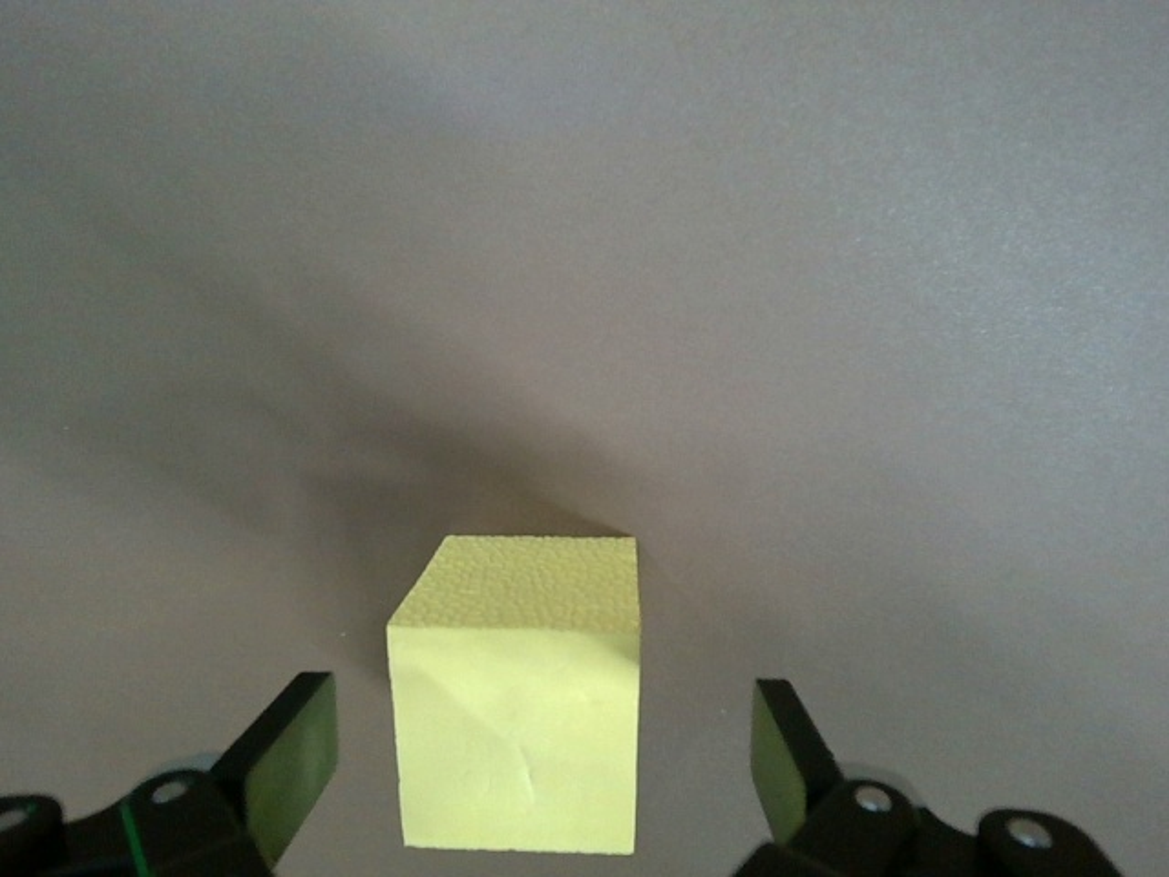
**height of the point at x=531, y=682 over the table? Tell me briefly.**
Its height is 6.1 cm.

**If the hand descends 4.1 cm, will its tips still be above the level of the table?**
Yep

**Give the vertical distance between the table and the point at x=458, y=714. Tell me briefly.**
It's 6.2 cm up.

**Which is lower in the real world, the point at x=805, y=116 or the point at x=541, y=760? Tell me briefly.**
It's the point at x=805, y=116.

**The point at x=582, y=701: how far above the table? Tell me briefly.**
Its height is 6.1 cm.

